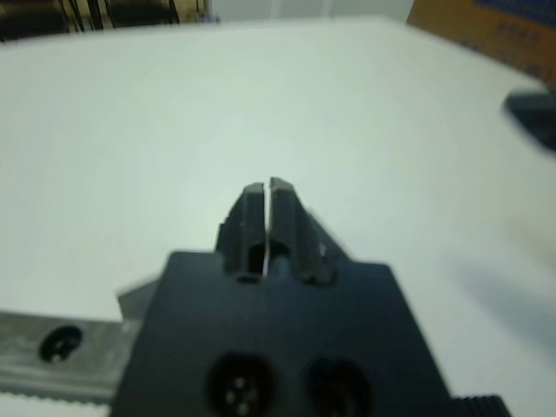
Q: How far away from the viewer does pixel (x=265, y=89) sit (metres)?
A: approximately 0.340 metres
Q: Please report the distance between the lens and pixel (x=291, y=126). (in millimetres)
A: approximately 282 millimetres
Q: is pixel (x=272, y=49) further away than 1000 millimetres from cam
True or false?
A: false
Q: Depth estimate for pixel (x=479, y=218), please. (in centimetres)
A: approximately 21.0 centimetres
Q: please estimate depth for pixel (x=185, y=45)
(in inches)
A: approximately 16.7 inches
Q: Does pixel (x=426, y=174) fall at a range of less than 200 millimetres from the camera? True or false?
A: false
